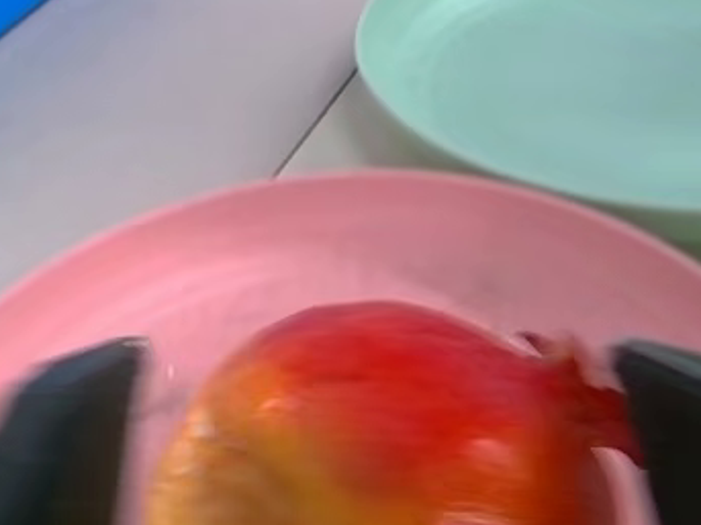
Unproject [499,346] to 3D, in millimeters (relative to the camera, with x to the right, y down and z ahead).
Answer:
(20, 12, 112)

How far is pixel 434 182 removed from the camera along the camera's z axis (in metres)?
0.205

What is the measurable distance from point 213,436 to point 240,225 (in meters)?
0.111

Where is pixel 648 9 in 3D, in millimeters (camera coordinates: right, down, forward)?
(109, -93, 308)

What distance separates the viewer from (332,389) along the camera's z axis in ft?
0.343

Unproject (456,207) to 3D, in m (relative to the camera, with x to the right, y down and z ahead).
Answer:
(0.026, -0.014, 0.205)

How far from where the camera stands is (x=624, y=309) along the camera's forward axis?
182mm

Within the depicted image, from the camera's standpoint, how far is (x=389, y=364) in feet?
0.347

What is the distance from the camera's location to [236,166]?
0.877ft

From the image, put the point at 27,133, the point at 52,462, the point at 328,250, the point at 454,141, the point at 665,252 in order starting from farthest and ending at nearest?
the point at 27,133 → the point at 454,141 → the point at 328,250 → the point at 665,252 → the point at 52,462

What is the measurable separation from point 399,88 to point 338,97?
32 mm

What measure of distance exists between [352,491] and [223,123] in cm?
21.2

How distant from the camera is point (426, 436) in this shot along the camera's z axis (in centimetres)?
9.9

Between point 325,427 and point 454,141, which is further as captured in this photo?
point 454,141

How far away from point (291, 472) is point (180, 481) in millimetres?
18

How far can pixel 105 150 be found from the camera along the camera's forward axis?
286 mm

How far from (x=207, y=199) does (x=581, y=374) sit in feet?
0.401

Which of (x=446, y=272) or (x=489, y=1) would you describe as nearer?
(x=446, y=272)

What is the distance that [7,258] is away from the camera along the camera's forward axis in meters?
0.247

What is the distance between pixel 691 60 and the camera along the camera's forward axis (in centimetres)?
27.8

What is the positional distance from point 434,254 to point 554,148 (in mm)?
65

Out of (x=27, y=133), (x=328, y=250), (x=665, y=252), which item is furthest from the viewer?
(x=27, y=133)

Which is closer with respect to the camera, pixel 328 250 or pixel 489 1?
pixel 328 250
